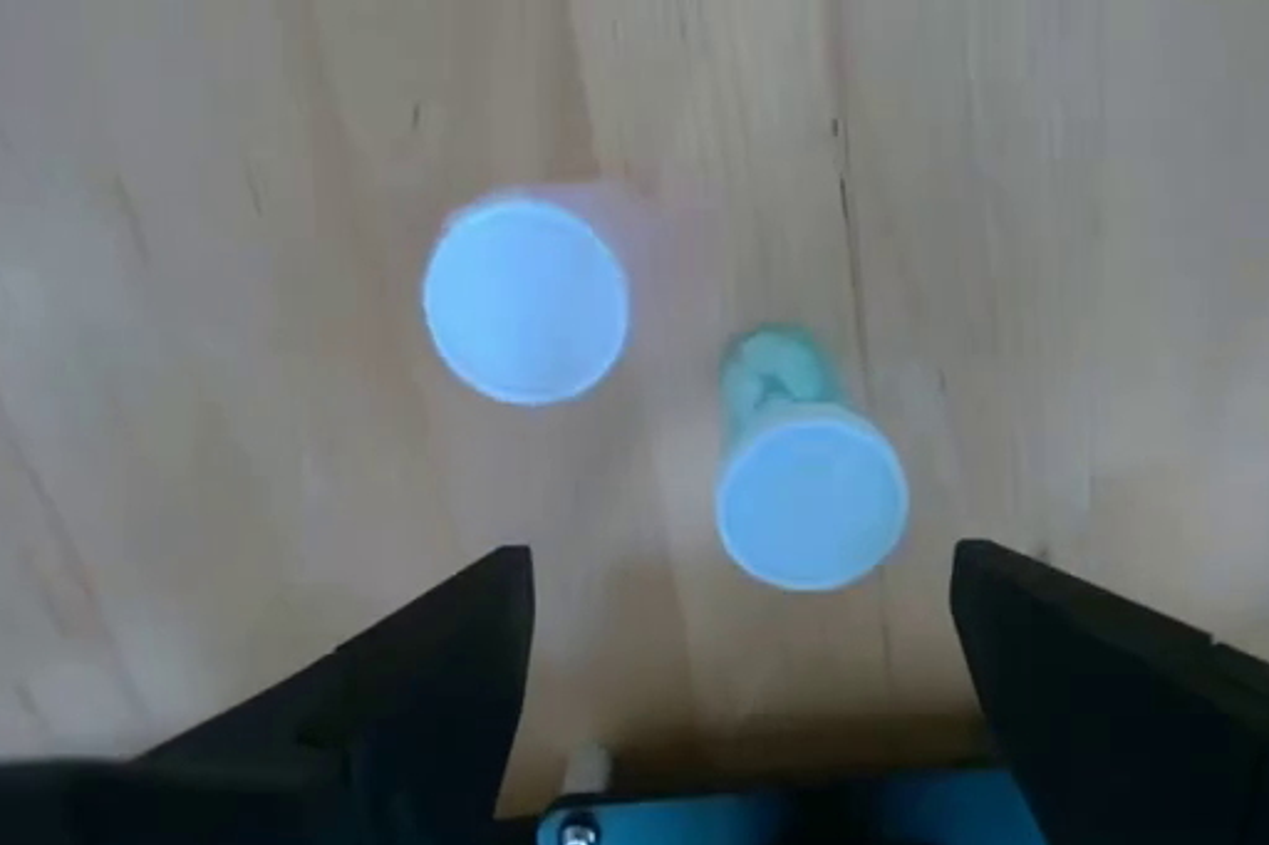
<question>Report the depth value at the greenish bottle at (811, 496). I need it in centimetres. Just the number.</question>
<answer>10.7</answer>
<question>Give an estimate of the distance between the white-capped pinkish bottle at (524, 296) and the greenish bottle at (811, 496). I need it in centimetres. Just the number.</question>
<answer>4.6</answer>
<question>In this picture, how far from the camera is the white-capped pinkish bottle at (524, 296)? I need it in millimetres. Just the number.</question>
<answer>100</answer>
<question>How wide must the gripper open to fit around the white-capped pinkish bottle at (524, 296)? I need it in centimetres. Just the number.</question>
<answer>2.6</answer>
